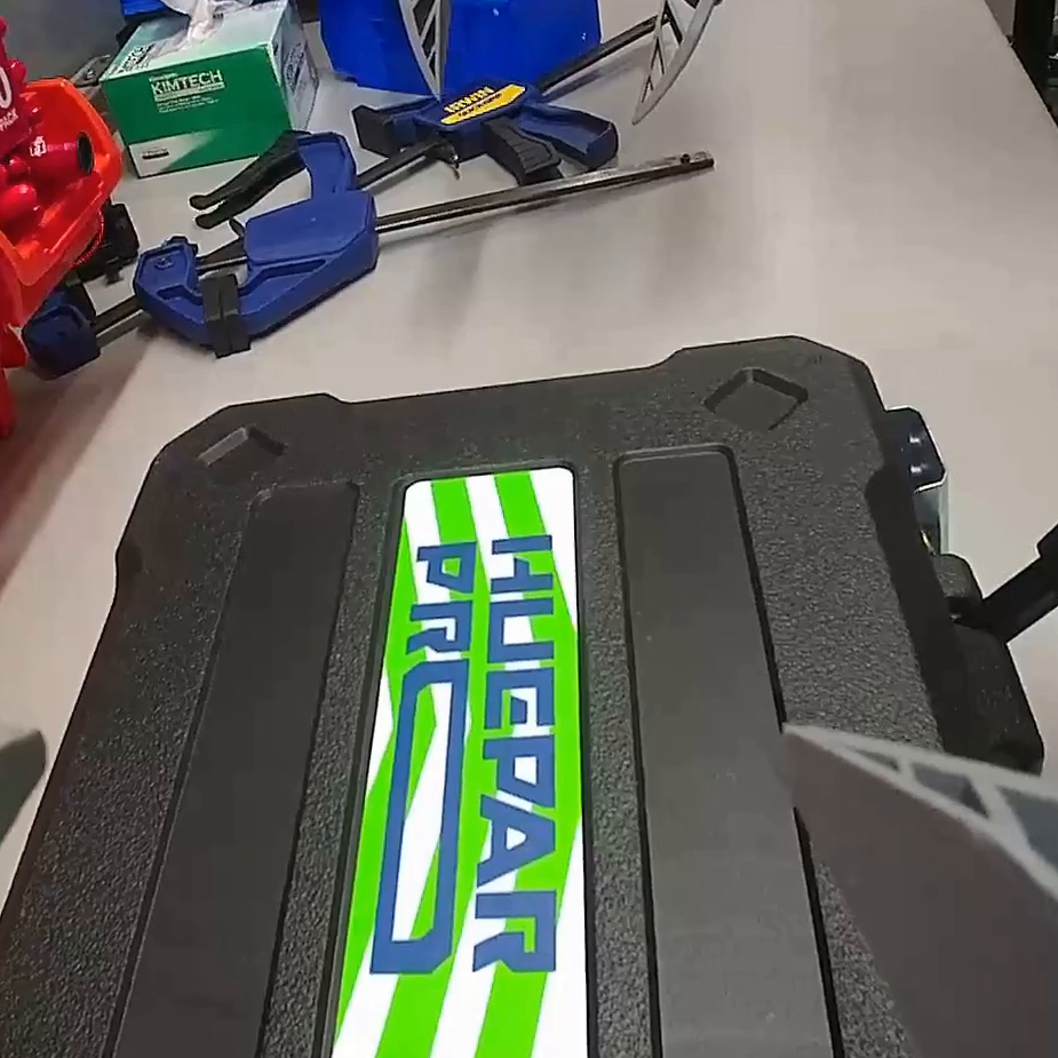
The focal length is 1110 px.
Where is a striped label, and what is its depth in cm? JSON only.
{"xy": [462, 973], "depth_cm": 18.8}
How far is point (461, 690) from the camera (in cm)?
23.6
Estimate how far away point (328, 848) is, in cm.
21.3
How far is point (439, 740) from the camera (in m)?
0.228
